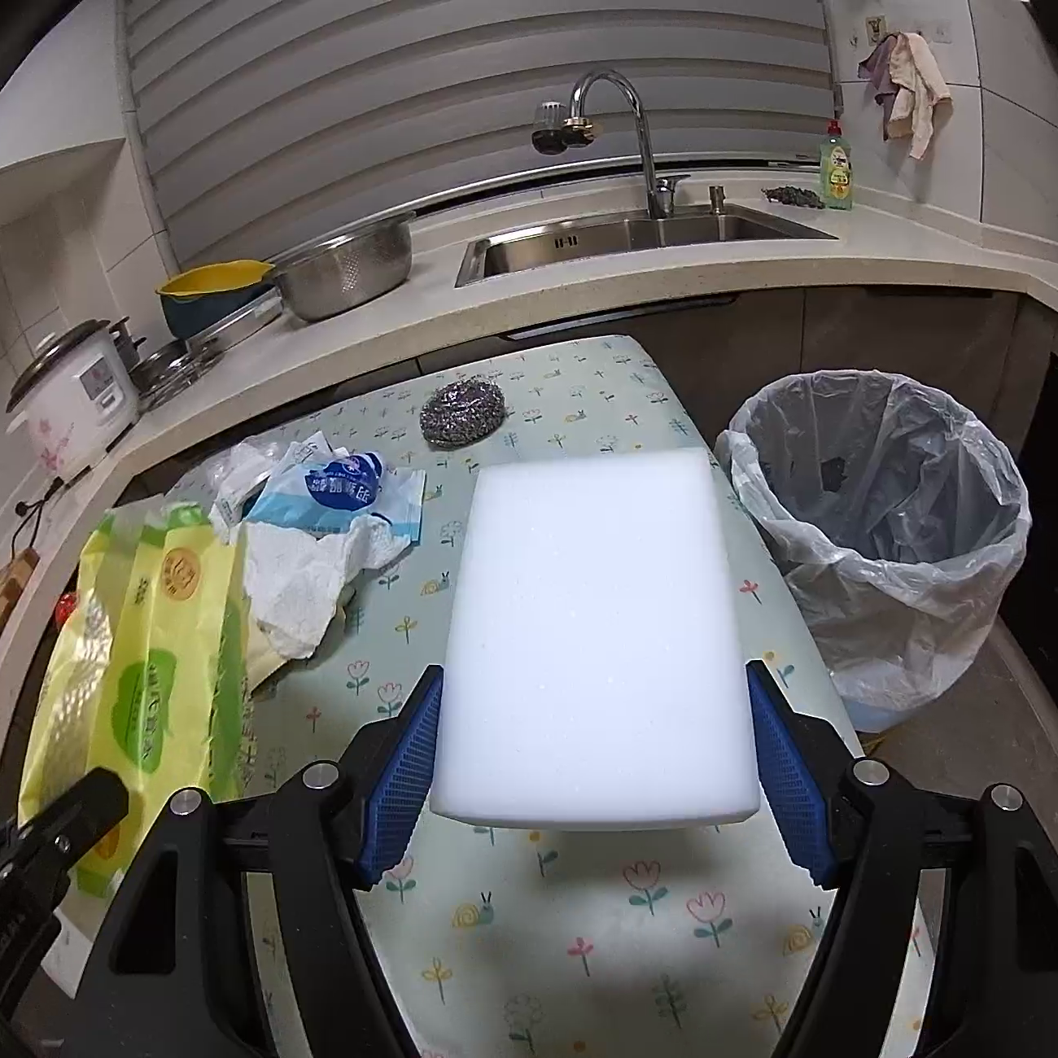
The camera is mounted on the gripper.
If the steel scourer located at (x=464, y=416) shifted slightly left in the frame, would the horizontal distance between the steel scourer located at (x=464, y=416) and the dish soap bottle located at (x=838, y=172) shrink?
=> No.
Scanning this photo from bottom to top, which do you reach first, the steel scourer located at (x=464, y=416) or the dish soap bottle located at (x=838, y=172)?
=> The steel scourer.
If a sideways scanning beam hits the white foam block located at (x=594, y=652) after the dish soap bottle located at (x=838, y=172), is it travelling toward the left or right?
=> Left.
A shout from the camera bounces off each object. Which of the dish soap bottle located at (x=838, y=172) or the white foam block located at (x=594, y=652) sends its echo back slower?
=> The dish soap bottle.
